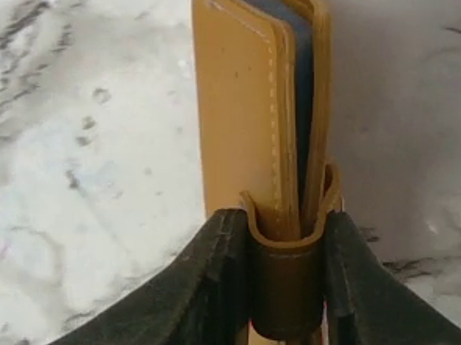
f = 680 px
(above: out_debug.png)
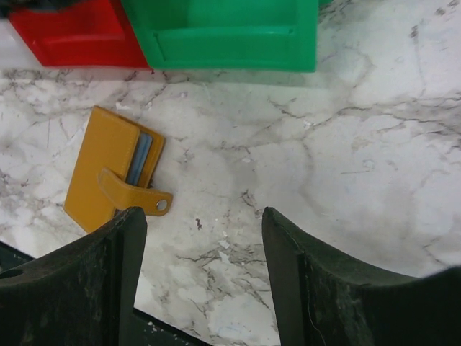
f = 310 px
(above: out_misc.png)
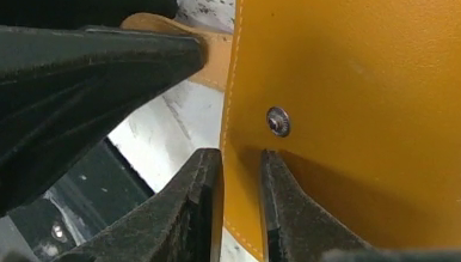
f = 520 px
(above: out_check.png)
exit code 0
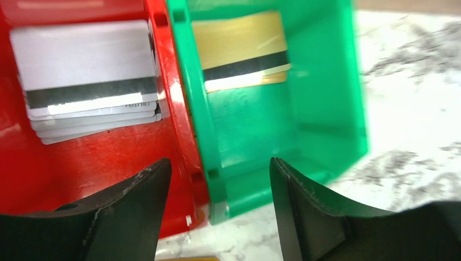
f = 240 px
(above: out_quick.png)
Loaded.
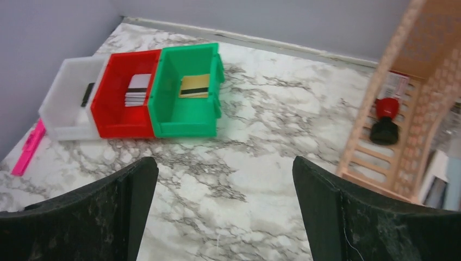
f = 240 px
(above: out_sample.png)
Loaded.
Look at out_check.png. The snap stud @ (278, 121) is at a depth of 15cm.
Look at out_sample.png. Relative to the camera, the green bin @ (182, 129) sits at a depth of 43cm.
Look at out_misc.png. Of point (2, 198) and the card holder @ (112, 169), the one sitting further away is point (2, 198).
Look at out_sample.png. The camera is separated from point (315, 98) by 46cm.
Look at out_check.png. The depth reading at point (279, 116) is 15cm.
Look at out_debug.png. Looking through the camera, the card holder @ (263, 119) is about 14cm away.
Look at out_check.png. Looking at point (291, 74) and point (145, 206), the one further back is point (291, 74).
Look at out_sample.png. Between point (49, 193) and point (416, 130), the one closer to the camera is point (416, 130).
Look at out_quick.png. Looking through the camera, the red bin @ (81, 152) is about 19cm away.
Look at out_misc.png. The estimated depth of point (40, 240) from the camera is 32cm.
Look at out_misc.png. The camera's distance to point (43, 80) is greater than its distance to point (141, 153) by 7cm.
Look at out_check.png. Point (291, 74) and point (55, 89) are 6cm apart.
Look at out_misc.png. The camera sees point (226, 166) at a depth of 24cm.
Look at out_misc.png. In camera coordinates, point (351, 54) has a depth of 21cm.
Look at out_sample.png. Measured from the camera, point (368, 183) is 29cm away.
